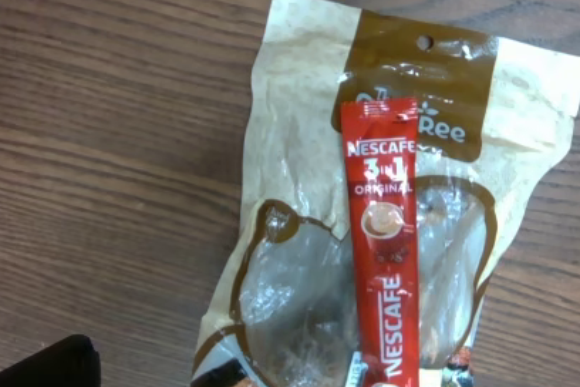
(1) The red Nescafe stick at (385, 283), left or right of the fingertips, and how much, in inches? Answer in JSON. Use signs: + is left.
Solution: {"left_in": -0.9}
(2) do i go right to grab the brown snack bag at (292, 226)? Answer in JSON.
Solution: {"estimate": false}
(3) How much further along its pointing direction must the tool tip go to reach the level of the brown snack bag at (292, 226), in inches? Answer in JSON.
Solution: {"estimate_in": 4.9}
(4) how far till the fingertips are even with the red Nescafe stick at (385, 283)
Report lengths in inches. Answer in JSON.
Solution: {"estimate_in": 3.9}
